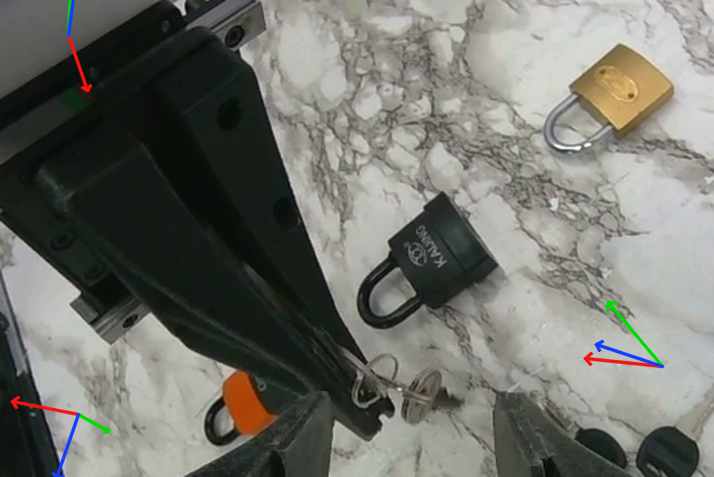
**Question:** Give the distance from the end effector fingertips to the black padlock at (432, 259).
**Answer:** 21.1 cm.

